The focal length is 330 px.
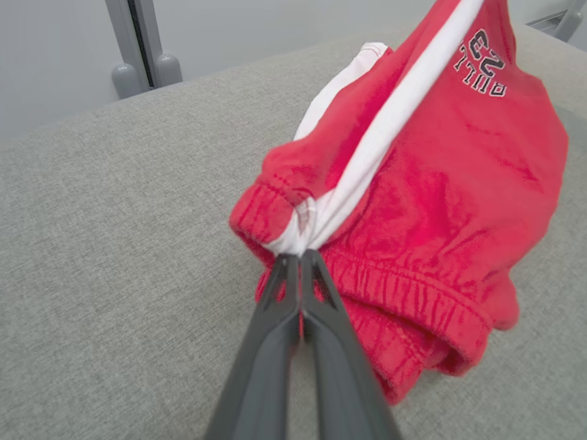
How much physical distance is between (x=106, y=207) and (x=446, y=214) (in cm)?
18.0

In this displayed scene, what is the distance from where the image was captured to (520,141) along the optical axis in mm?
217

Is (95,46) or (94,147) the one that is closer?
(94,147)

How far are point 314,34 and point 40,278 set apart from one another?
2.385 feet

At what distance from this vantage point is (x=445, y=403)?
135mm

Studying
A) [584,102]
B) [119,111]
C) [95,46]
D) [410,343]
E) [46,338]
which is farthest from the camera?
[95,46]

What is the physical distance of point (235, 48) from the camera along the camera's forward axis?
0.640 metres

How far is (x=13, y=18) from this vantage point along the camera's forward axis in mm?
421

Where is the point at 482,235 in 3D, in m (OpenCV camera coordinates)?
(0.085, 0.007, 0.145)

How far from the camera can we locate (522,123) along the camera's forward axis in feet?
0.754

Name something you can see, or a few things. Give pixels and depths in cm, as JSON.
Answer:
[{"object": "waistband", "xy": [415, 302], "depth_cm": 11.7}]

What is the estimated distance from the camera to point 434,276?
124mm

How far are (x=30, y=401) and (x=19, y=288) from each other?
0.056 m

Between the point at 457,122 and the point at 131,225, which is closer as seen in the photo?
the point at 131,225

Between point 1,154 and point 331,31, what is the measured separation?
2.278ft

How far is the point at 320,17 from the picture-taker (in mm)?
703

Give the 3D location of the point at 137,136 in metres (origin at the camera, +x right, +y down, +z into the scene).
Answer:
(-0.110, -0.059, 0.240)

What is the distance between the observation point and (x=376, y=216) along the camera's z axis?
0.472ft
